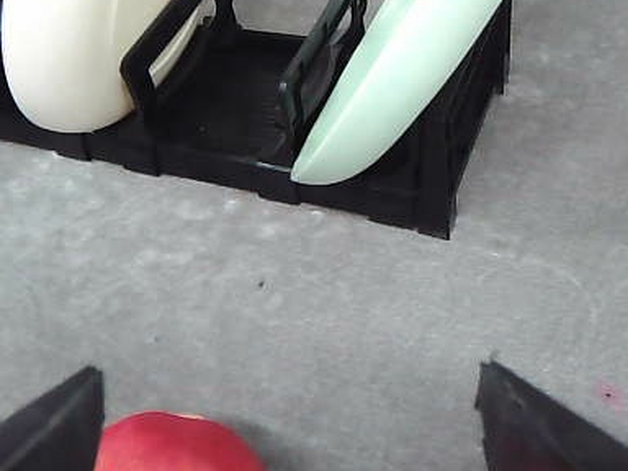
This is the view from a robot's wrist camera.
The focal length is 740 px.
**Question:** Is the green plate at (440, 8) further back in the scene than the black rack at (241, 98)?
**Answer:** no

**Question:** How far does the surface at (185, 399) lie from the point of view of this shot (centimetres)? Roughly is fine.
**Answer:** 33 cm

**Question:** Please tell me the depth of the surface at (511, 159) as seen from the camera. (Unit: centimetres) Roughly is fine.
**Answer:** 39 cm

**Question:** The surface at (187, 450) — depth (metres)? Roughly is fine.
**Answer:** 0.25 m

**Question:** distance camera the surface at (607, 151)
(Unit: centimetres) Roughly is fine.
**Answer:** 39 cm

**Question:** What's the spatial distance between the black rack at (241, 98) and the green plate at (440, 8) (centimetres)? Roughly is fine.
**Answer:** 22 cm

